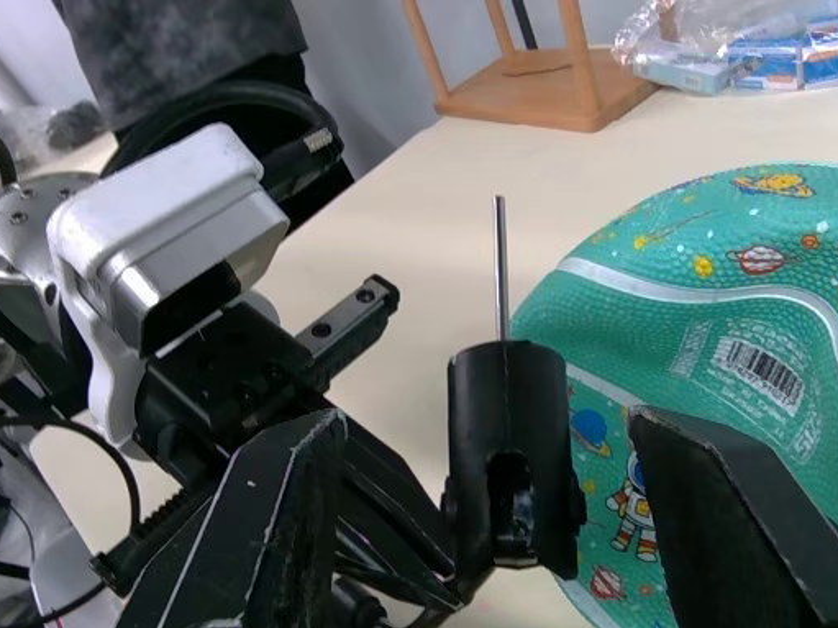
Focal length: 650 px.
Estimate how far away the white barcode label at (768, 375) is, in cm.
18.1
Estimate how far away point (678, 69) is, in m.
0.56
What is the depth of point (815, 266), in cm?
16.5
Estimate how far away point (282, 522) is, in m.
0.07
